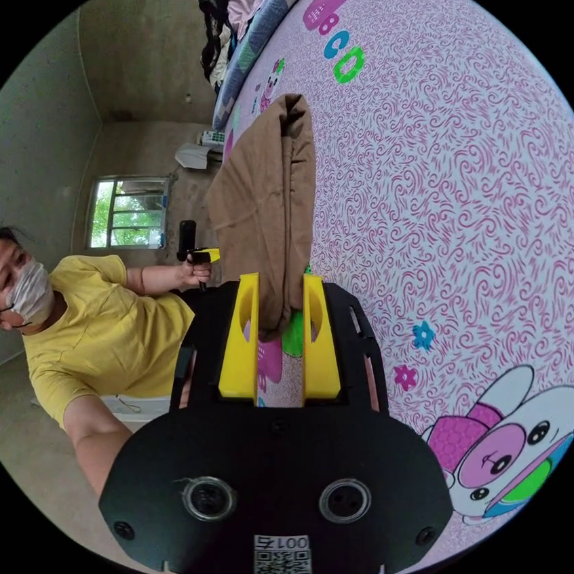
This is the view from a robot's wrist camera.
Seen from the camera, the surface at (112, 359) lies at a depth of 0.317 m.
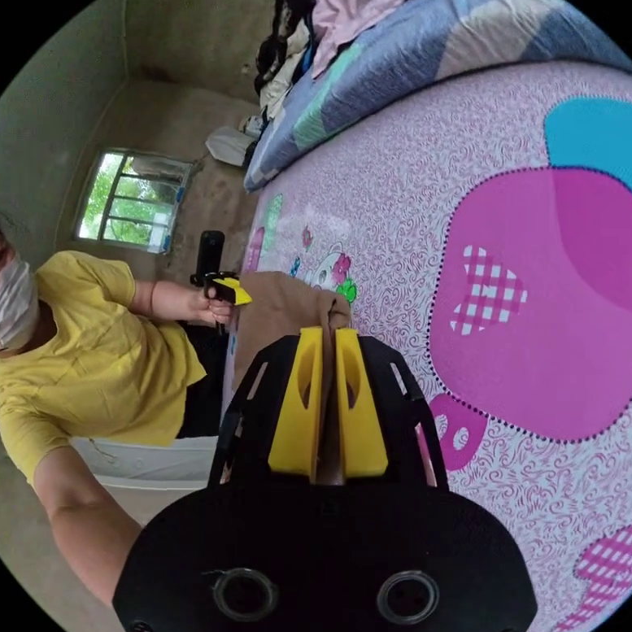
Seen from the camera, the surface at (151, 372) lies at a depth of 0.436 m.
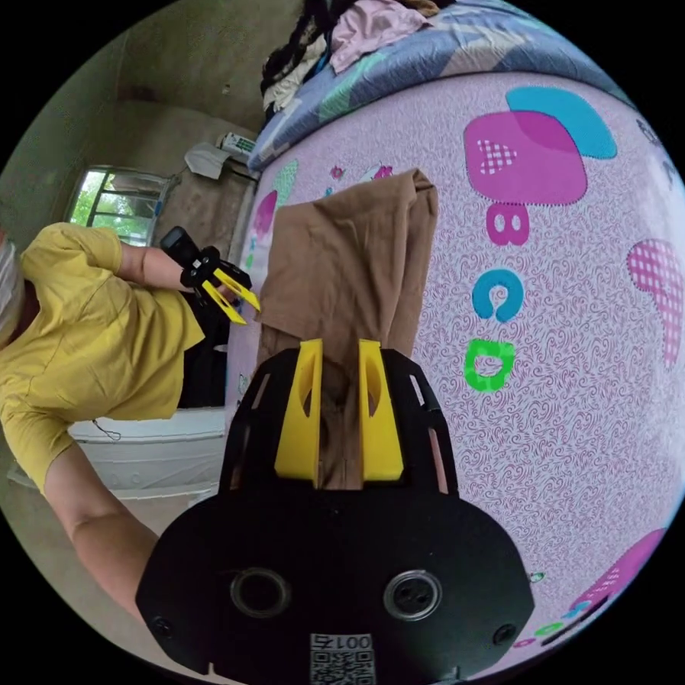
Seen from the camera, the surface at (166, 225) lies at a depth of 1.368 m.
